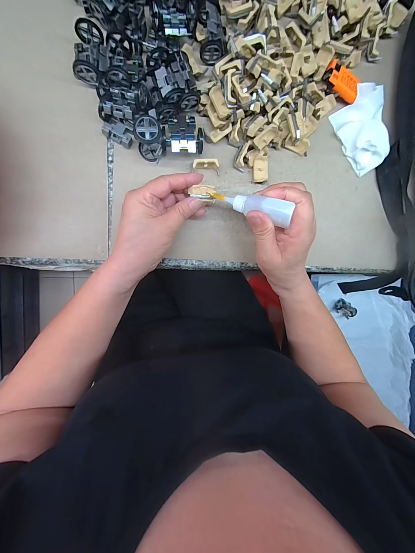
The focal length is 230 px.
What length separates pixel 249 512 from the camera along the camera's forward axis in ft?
0.45

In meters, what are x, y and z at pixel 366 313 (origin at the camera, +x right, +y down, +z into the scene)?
(0.448, 0.105, 0.649)

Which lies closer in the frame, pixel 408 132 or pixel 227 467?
pixel 227 467

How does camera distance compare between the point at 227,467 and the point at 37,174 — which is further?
the point at 37,174

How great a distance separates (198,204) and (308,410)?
22.2 centimetres

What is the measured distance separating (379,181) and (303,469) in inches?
14.41

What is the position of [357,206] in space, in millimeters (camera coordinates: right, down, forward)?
(214, -99, 328)

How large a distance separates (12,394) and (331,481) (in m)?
0.29

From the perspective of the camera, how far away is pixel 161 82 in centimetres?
25.0

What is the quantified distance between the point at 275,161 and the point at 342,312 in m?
0.49

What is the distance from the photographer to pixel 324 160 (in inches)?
12.45

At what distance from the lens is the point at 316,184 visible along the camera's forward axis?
31.7cm

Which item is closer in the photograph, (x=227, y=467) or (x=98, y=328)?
(x=227, y=467)

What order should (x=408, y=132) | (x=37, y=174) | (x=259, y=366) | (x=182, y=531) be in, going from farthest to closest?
(x=408, y=132)
(x=37, y=174)
(x=259, y=366)
(x=182, y=531)

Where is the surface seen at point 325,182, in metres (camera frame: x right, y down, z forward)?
(0.164, -0.130, 0.319)

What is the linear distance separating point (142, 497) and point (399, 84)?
0.53 meters

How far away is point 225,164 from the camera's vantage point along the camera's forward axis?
298mm

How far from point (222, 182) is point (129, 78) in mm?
149

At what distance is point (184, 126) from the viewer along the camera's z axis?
265 millimetres

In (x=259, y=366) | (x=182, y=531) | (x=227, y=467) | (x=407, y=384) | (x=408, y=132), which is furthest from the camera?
(x=407, y=384)

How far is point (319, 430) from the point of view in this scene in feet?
0.58

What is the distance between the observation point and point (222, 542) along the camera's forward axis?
0.405 ft

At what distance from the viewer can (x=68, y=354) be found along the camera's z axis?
9.65 inches
